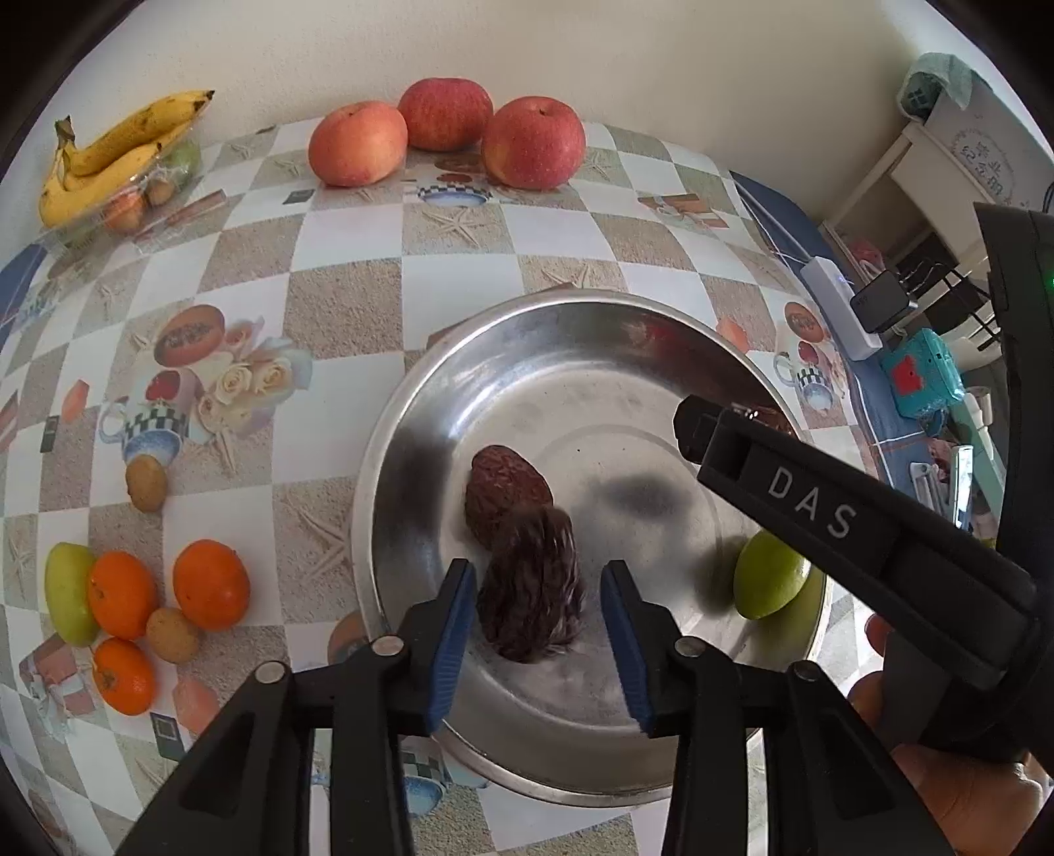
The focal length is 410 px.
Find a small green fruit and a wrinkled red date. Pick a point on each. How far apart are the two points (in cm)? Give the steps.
Small green fruit: at (768, 573), depth ≈ 16.5 cm
Wrinkled red date: at (504, 491), depth ≈ 15.0 cm
Difference across the image ≈ 13.0 cm
Depth difference = 16.5 - 15.0 = 1.5 cm
Straight-line distance = √(difference across the image² + depth difference²) = √(13.0² + 1.5²) = 13.1 cm
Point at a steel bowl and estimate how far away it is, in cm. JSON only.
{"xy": [422, 422], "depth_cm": 15.6}
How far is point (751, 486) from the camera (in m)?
0.08
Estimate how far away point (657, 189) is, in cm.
30.6
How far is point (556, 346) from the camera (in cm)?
19.3
